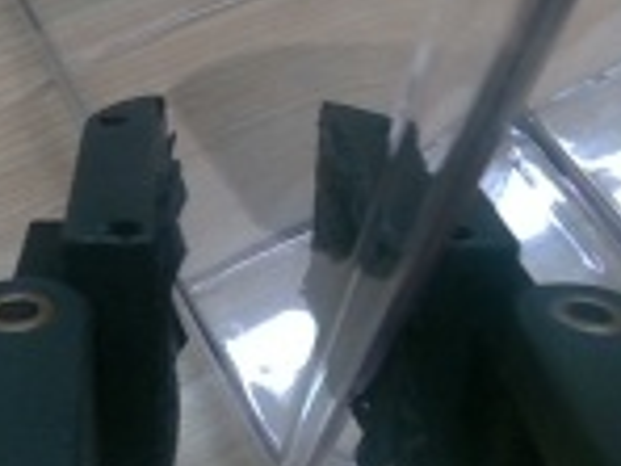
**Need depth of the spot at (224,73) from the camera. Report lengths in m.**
roughly 0.192 meters

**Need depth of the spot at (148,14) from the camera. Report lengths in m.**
roughly 0.196 meters

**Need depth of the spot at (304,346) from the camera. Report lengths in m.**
roughly 0.166 meters

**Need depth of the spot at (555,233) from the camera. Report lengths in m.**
roughly 0.183 meters

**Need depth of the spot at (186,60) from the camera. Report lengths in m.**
roughly 0.192 meters

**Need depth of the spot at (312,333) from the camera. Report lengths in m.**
roughly 0.168 meters

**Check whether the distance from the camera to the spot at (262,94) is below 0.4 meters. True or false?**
true

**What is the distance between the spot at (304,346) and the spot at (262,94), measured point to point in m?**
roughly 0.055 meters

